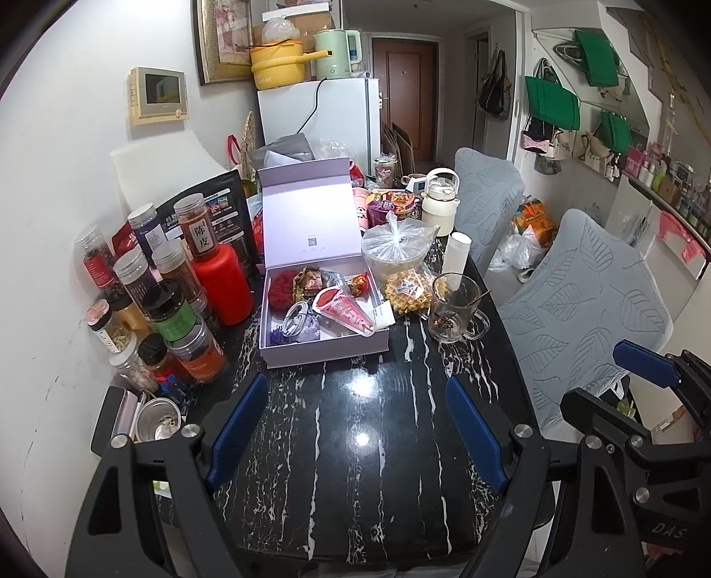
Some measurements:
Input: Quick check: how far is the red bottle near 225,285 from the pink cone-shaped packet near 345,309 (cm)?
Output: approx. 23.4 cm
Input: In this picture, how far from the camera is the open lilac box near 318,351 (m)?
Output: approx. 0.457 m
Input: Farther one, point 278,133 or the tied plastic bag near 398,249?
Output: point 278,133
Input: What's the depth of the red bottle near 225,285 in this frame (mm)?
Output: approx. 478 mm
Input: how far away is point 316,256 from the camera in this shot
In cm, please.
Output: approx. 59.3 cm
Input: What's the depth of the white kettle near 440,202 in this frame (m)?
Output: approx. 0.671 m
